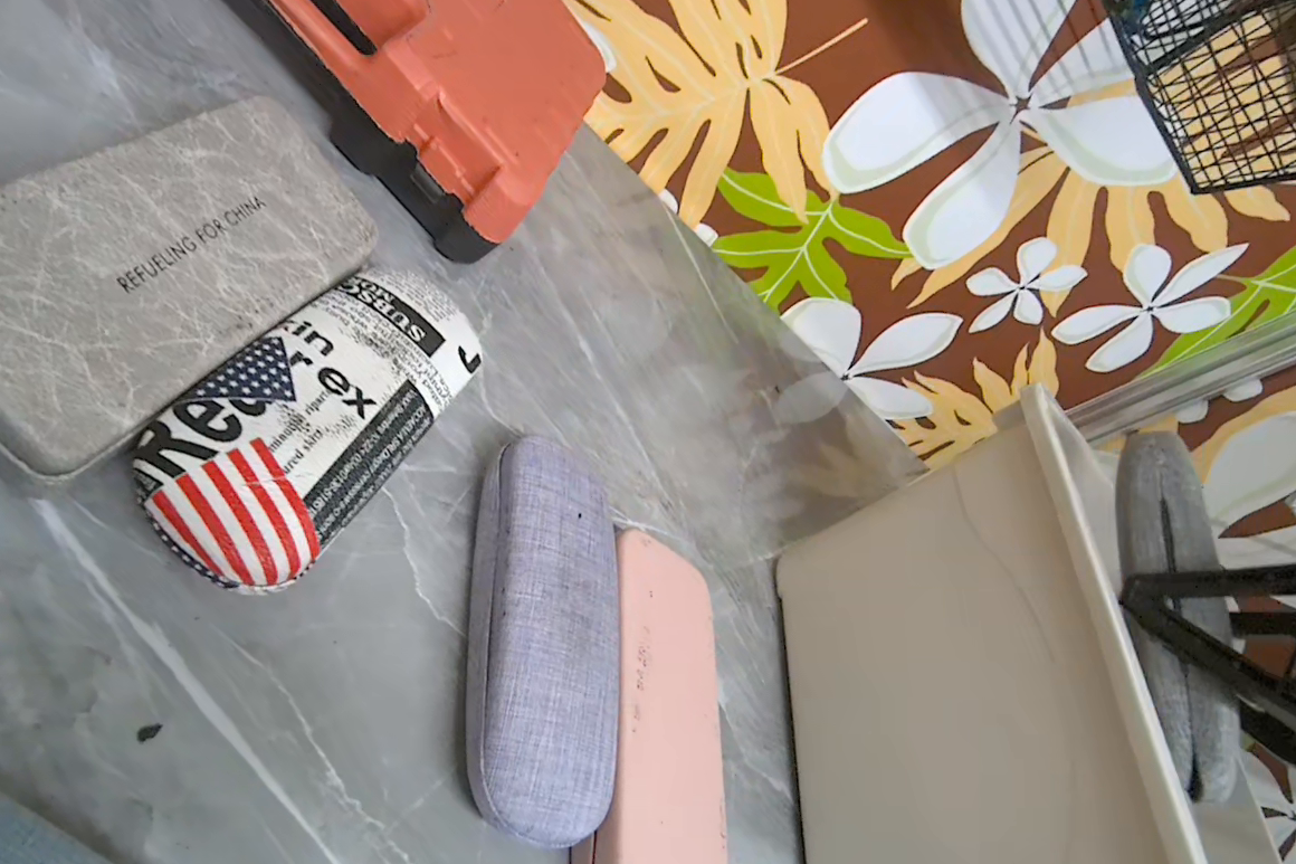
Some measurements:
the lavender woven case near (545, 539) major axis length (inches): 6
